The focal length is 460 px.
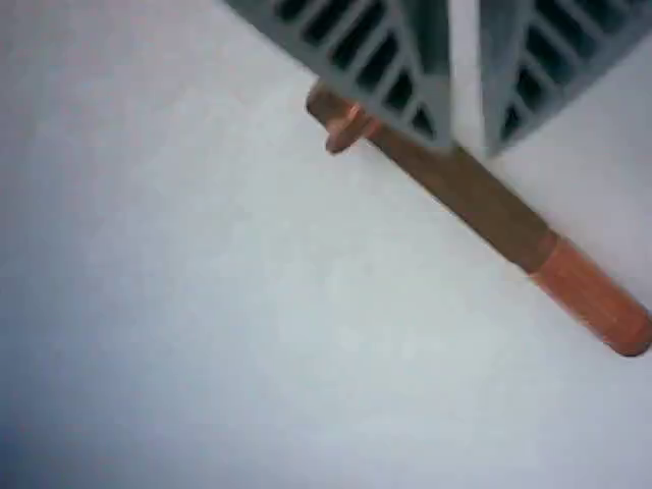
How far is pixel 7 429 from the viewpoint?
154 millimetres

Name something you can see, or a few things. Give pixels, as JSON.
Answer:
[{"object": "copper-brown bolt", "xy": [479, 203]}]
